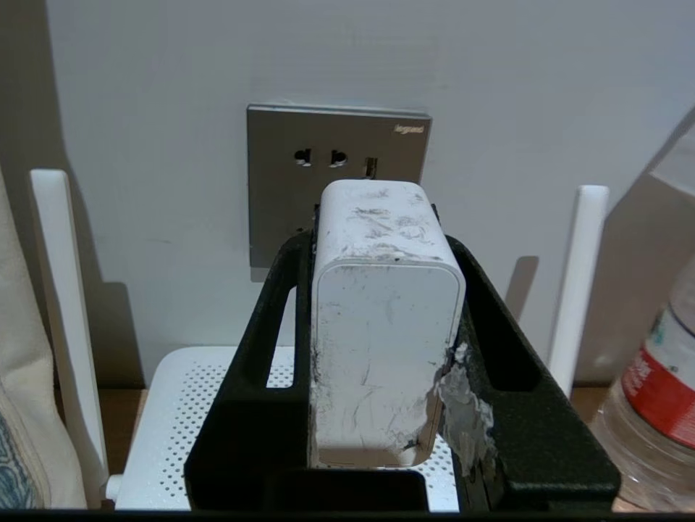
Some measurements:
How far is the spot at pixel (578,311) from me, looking through this camera (centimetres)? Use a full sentence. Answer: Seen from the camera, the spot at pixel (578,311) lies at a depth of 22.9 cm.
How far is the spot at pixel (489,167) from me, looking through this camera (centimetres)? Use a full sentence. Answer: In this image, the depth of the spot at pixel (489,167) is roughly 24.8 cm.
When you look at this photo, can you tell me which of the two, the spot at pixel (337,48) or the spot at pixel (199,387), is positioned farther away from the camera that took it? Use a full sentence. Answer: In terms of distance to the camera, between the spot at pixel (337,48) and the spot at pixel (199,387) the larger belongs to the spot at pixel (199,387).
